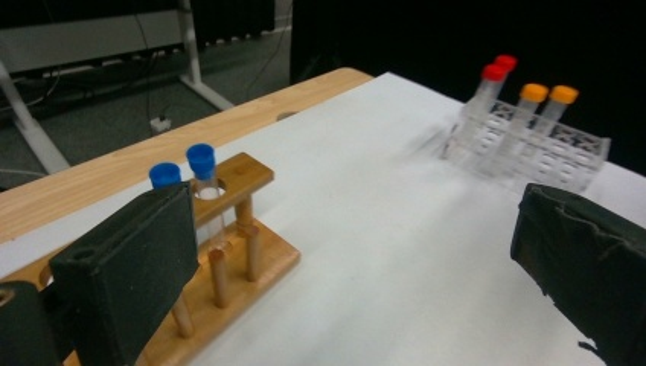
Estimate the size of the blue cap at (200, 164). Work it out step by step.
True span ≈ 2.2 cm
Edge pixels: (200, 144), (200, 179)
Apparent span = 179 - 144 = 35 px
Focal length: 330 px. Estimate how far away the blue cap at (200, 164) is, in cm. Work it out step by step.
Distance from the camera = focal length * true span / apparent span = 330 * 2.2 / 35 = 20.7 cm
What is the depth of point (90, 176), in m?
0.369
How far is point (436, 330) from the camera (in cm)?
25.7
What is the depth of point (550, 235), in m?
0.075
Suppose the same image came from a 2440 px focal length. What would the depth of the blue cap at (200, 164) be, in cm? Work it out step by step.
Distance from the camera = focal length * true span / apparent span = 2440 * 2.2 / 35 = 153.4 cm
